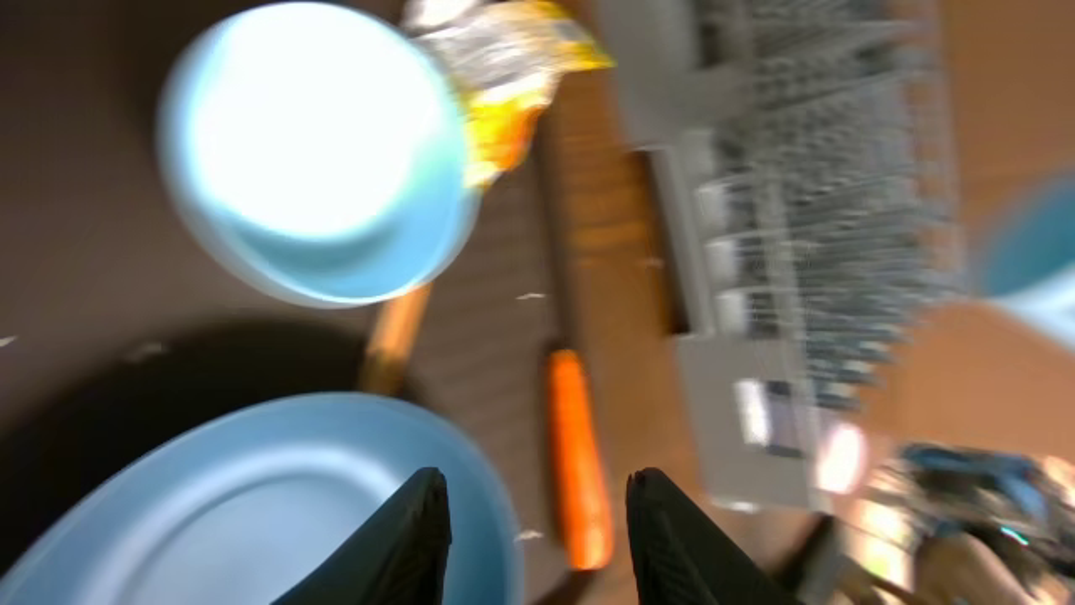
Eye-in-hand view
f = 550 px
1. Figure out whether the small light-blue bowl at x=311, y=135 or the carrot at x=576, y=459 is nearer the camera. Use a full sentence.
Comparing the carrot at x=576, y=459 and the small light-blue bowl at x=311, y=135, the smaller distance from the camera belongs to the small light-blue bowl.
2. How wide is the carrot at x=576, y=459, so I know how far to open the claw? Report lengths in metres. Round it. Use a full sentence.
To fit around the carrot at x=576, y=459, the fingers should spread 0.03 m.
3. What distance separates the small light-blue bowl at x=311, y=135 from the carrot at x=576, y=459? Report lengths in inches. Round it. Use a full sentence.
The small light-blue bowl at x=311, y=135 and the carrot at x=576, y=459 sit about 9 in from each other.
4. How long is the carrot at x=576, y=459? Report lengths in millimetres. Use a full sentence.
The physical length of the carrot at x=576, y=459 comes to roughly 139 mm.
